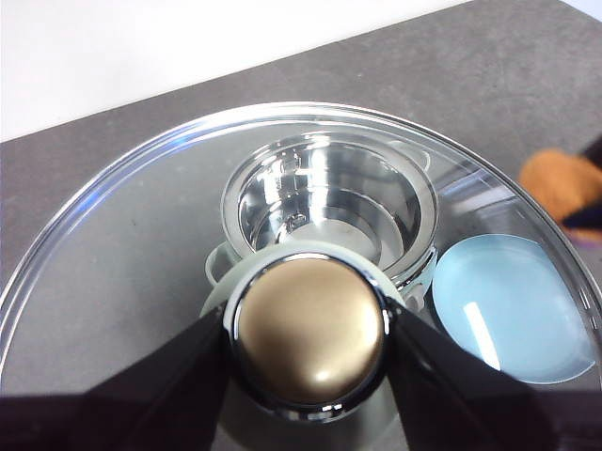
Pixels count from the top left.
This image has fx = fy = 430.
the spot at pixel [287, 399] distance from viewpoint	10 centimeters
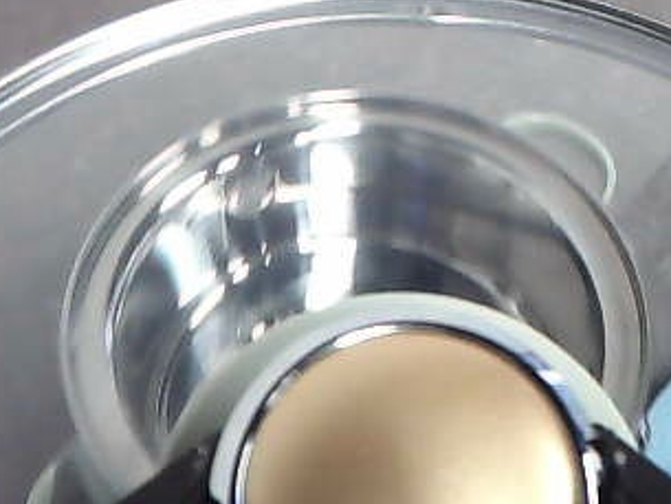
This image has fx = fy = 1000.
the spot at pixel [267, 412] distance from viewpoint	11 centimeters
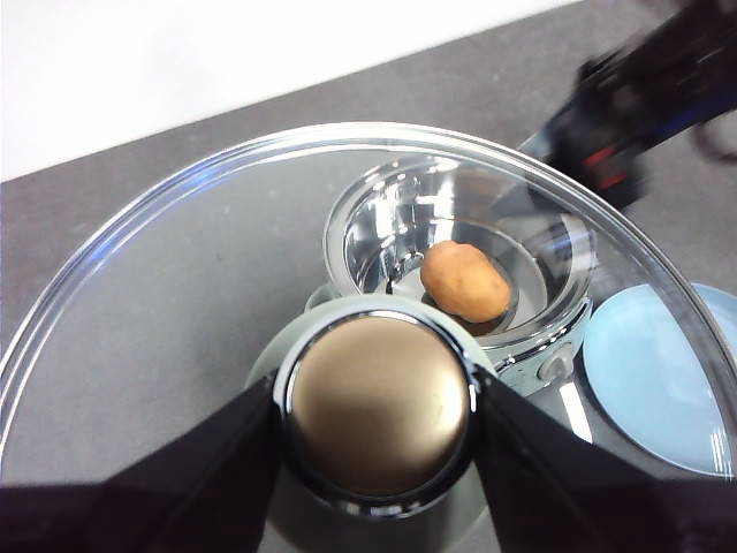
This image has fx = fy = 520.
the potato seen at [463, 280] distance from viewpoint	48 centimeters
